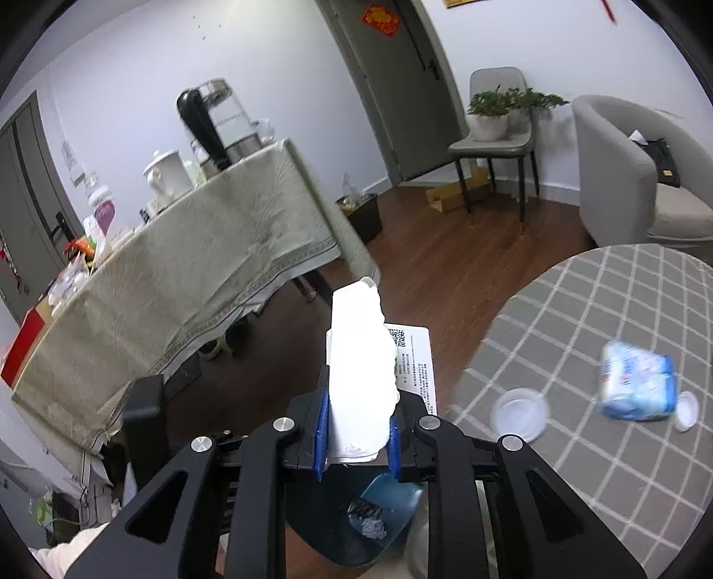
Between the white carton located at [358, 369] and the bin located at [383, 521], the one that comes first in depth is the white carton.
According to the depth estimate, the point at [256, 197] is 49.2 cm from the camera.
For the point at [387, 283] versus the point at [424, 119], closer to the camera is the point at [387, 283].
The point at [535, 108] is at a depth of 94.7 cm.
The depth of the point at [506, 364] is 18.9 cm.
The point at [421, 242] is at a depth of 138.2 cm.
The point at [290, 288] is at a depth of 150.7 cm.
